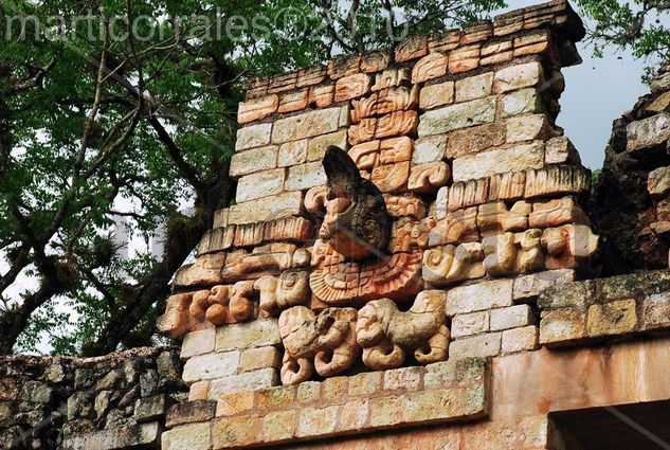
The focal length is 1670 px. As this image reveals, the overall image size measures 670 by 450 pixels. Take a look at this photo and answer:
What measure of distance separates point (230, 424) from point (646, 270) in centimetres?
240

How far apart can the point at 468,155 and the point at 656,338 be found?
1.64 m

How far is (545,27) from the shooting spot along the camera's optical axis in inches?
365

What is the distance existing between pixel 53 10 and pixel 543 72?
6.42m

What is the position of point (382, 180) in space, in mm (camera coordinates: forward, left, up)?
(9422, -268, 250)

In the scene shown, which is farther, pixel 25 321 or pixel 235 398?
pixel 25 321

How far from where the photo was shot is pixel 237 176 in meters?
10.1

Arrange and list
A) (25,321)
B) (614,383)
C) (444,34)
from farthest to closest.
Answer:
(25,321) → (444,34) → (614,383)

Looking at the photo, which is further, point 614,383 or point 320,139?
point 320,139

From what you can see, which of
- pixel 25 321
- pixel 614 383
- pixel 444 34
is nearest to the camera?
pixel 614 383

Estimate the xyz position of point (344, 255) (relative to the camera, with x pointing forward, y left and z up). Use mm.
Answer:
(9242, -53, -169)

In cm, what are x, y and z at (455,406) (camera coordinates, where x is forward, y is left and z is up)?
(841, -61, -91)

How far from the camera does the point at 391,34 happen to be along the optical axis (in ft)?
51.0

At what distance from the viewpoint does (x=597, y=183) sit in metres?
9.69

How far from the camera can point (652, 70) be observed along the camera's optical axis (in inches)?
552

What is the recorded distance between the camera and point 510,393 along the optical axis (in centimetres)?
837

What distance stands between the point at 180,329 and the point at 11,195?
4.37 m

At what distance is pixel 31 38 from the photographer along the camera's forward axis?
45.6ft

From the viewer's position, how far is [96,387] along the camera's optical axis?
10125 millimetres

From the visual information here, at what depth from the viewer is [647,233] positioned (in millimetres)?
9141

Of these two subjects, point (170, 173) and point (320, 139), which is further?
point (170, 173)

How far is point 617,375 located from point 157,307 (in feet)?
24.1

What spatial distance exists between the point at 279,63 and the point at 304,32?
0.38m
